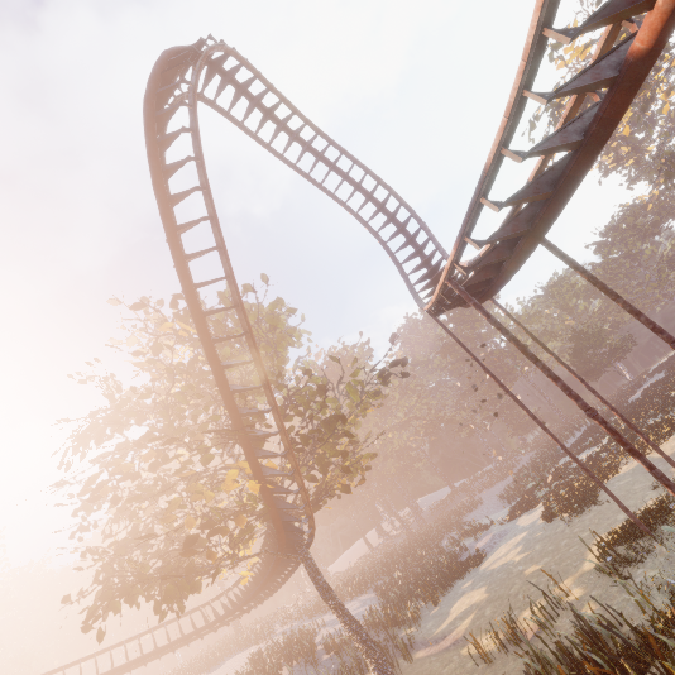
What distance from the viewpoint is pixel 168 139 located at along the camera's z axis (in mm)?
12171

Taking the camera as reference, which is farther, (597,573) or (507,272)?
(597,573)

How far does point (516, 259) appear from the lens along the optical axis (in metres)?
8.76

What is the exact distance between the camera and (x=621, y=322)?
220 feet

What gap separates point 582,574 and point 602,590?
2316 mm

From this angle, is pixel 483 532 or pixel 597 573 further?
pixel 483 532

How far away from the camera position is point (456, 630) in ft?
59.6

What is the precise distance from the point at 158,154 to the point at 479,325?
59.1 metres

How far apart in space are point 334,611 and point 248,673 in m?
15.7

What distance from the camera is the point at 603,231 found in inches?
2521

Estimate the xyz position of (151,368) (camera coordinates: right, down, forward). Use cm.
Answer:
(-1114, 189, 2344)

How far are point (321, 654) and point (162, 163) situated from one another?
1115 inches

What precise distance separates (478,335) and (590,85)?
63646mm

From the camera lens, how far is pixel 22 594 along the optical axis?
7356 centimetres

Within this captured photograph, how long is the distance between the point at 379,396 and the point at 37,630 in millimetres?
90094

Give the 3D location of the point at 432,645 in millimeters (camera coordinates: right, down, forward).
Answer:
(4276, 14040, 18021)

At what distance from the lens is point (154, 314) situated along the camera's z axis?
23.0 m

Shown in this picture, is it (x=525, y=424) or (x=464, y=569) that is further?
(x=525, y=424)

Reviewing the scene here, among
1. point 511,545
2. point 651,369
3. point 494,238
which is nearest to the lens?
point 494,238

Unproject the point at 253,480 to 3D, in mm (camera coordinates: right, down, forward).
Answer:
(-3052, 5161, 14113)

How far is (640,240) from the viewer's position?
59.8 m

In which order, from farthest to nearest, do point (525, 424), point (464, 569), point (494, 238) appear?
1. point (525, 424)
2. point (464, 569)
3. point (494, 238)

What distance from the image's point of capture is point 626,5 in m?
4.85
